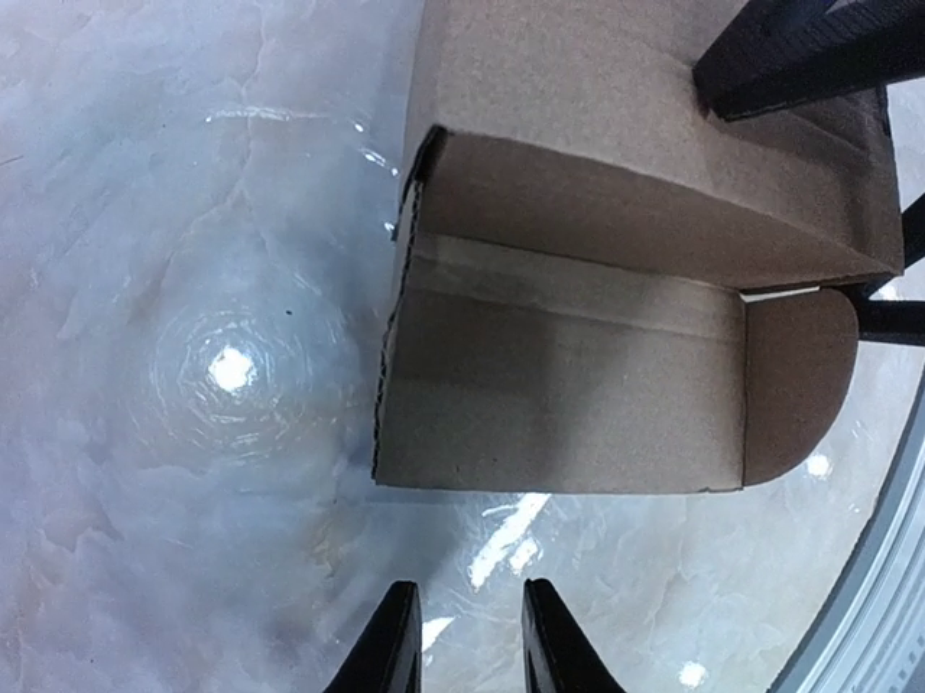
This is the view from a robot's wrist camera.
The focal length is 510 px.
The gripper, to aim squarely at the box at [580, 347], must move in the image up.
Counting only the direction the gripper points, the box is ahead of the jaw tips by 2.1 inches.
The arm's lateral step to align the jaws with the box is 1.1 inches to the right.
